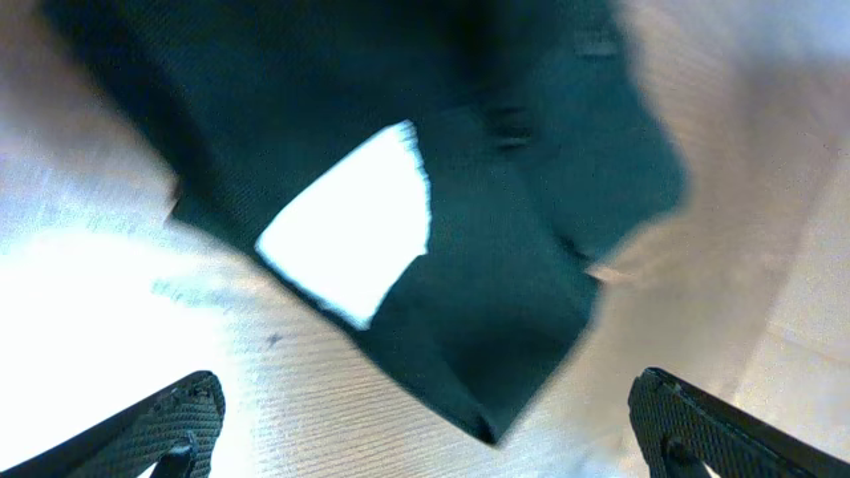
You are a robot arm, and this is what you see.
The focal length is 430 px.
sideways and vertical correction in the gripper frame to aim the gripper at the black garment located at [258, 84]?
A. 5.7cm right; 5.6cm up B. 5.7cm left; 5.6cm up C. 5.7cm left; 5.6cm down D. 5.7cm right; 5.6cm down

B. 5.7cm left; 5.6cm up

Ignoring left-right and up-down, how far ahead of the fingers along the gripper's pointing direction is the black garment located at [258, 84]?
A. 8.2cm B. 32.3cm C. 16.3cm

A. 8.2cm

